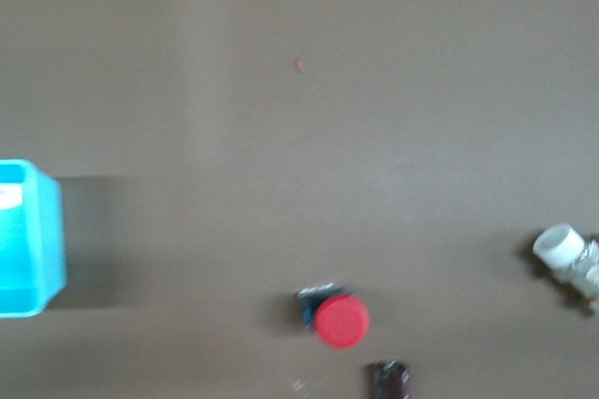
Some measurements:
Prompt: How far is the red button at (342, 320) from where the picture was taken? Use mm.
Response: 328

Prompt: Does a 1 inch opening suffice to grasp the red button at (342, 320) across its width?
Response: no

